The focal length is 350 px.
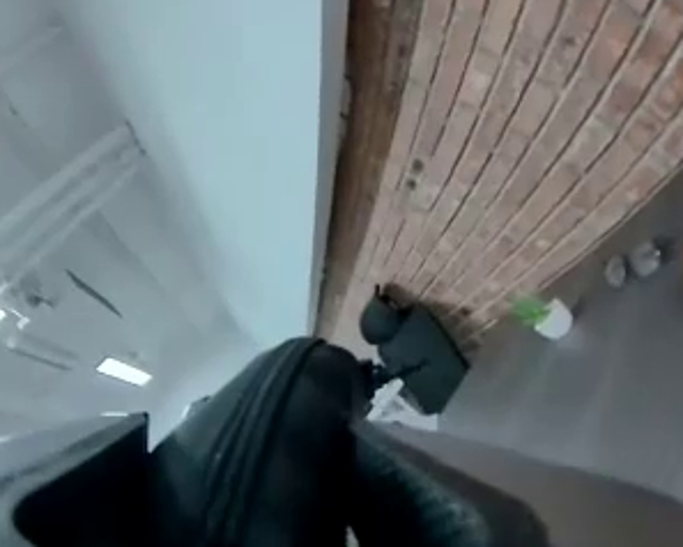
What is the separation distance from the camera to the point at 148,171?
83.43 inches

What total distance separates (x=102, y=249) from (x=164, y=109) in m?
1.977

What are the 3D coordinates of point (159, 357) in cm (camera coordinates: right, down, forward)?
(-261.5, 129.5, 455.3)

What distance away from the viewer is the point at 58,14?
110.2cm

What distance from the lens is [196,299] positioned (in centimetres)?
428.5

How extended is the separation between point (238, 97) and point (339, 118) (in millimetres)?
303

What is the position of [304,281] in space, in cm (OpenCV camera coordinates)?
(-17.3, 4.0, 165.9)

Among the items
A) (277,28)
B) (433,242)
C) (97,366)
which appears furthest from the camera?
(97,366)

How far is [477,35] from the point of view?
0.549 m

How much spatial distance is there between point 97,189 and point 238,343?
140.38 inches

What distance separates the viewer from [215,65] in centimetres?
81.9

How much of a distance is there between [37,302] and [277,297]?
1689mm

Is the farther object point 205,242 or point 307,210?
point 205,242

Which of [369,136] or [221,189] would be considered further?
[221,189]

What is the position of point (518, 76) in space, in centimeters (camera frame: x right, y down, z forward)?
(33.5, -34.1, 56.6)

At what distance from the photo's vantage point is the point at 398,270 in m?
1.326

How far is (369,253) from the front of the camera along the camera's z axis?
4.494 feet

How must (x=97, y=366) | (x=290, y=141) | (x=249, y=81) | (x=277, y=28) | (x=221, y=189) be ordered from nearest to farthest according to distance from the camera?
1. (x=277, y=28)
2. (x=249, y=81)
3. (x=290, y=141)
4. (x=221, y=189)
5. (x=97, y=366)

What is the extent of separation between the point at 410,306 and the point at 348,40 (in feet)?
3.038

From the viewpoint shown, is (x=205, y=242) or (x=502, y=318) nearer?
(x=502, y=318)

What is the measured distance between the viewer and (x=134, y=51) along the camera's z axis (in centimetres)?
99.4

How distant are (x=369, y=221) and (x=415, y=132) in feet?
1.440

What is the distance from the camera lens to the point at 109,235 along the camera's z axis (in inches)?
99.24
